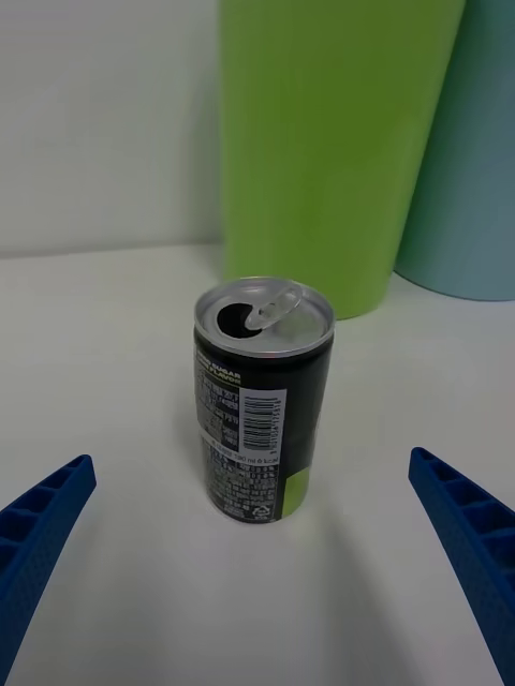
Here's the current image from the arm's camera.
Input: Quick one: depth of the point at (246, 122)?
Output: about 272 mm
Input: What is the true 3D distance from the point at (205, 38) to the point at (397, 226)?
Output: about 231 mm
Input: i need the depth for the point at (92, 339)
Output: about 321 mm
